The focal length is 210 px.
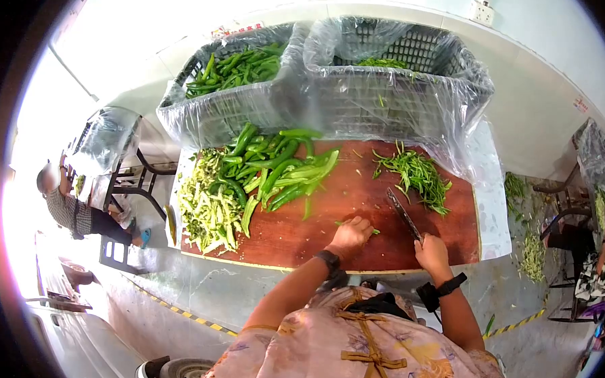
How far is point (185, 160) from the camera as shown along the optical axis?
74.9cm

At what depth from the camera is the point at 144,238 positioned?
1449mm

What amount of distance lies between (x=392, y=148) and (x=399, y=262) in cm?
35.2

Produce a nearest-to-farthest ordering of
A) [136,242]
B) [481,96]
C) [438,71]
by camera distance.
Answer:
[481,96]
[438,71]
[136,242]

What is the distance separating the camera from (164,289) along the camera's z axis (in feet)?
4.119

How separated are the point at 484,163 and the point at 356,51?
62.0cm

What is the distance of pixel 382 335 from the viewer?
218 mm

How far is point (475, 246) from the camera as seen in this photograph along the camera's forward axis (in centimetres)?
44.6

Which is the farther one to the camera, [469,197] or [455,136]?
[469,197]

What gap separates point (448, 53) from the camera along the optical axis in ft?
1.602

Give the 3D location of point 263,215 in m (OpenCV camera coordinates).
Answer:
(-0.116, 0.078, 0.603)

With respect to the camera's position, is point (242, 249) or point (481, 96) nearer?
point (481, 96)

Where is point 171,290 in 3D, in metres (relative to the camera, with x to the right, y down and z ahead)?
(-1.059, 0.767, 1.253)

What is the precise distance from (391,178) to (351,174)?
12.4cm

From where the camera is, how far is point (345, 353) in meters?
0.178

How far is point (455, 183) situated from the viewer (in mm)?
520

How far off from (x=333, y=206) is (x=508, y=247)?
638 millimetres

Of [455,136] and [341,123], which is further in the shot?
[341,123]

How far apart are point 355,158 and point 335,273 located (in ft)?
1.151

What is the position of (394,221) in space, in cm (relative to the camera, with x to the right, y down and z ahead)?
(25.5, 9.2, 53.5)

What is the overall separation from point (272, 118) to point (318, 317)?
0.505 metres

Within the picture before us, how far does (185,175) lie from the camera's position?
2.407 feet

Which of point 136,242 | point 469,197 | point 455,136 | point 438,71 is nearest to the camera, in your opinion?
point 455,136
